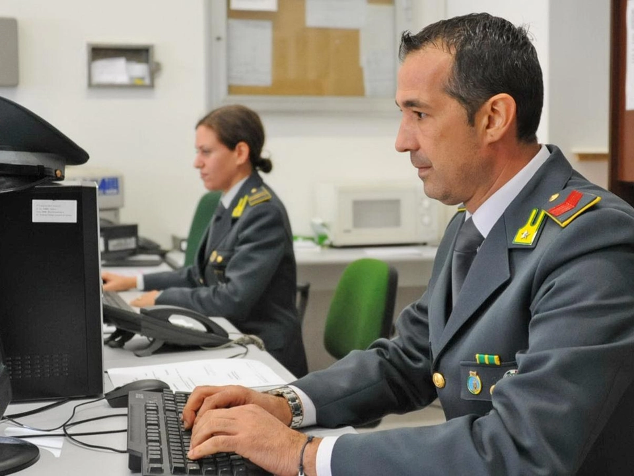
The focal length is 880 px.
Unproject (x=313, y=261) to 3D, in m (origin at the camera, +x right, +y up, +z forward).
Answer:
(-0.02, -0.10, 3.76)

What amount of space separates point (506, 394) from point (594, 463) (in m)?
0.21

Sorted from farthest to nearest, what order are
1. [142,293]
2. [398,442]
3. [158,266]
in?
1. [158,266]
2. [142,293]
3. [398,442]

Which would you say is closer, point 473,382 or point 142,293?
point 473,382

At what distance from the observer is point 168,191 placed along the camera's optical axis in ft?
13.8

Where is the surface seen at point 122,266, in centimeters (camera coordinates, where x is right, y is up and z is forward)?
(-80, -12, 360)

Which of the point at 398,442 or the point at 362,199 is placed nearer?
the point at 398,442

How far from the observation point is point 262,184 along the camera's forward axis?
9.75ft

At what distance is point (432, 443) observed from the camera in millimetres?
1116

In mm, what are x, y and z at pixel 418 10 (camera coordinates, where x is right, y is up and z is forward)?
(503, 1126, 4377)

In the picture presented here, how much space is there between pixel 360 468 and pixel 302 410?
12.3 inches

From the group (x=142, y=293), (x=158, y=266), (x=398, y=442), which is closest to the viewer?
(x=398, y=442)

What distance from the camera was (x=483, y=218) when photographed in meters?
1.36

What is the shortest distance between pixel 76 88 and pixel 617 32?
94.1 inches

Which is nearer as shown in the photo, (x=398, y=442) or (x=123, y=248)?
(x=398, y=442)

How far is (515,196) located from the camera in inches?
52.5

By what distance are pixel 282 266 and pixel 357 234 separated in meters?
1.27

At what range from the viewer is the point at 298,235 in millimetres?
4343

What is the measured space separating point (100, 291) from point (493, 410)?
2.64 ft

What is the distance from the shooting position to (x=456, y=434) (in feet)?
3.64

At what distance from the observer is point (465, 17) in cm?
133

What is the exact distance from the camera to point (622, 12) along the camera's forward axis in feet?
9.16

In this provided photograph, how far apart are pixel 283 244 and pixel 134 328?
34.4 inches
